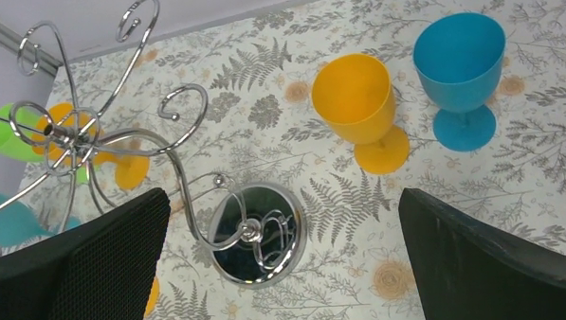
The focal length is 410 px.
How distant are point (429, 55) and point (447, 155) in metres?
0.155

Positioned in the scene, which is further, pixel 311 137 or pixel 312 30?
pixel 312 30

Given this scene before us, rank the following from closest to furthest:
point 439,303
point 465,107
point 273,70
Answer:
point 439,303, point 465,107, point 273,70

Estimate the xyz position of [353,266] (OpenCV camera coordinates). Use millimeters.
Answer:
(87, 133, 514)

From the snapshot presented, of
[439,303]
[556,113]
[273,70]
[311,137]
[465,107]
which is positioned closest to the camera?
[439,303]

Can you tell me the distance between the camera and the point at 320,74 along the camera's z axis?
1.425ft

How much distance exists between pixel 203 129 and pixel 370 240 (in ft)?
1.110

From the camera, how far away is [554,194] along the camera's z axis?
0.456 metres

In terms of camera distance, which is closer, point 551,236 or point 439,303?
point 439,303

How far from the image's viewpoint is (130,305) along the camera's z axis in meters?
0.117

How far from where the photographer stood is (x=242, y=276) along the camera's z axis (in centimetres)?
54.9

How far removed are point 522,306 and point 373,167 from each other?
48.0cm

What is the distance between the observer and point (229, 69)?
0.724 metres

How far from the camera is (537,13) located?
1.775 feet

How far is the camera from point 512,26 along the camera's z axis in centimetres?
54.9

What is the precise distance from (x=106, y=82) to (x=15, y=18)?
220 mm

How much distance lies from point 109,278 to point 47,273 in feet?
0.086

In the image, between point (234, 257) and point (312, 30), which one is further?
point (312, 30)

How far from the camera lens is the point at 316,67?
2.137ft

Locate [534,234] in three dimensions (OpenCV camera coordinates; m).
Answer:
(0.278, 0.082, 0.449)

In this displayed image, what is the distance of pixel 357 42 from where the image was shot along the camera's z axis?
0.639 m

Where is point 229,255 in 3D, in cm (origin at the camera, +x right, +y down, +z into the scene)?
(-7.3, 13.0, 56.6)

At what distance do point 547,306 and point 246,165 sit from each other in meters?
0.575
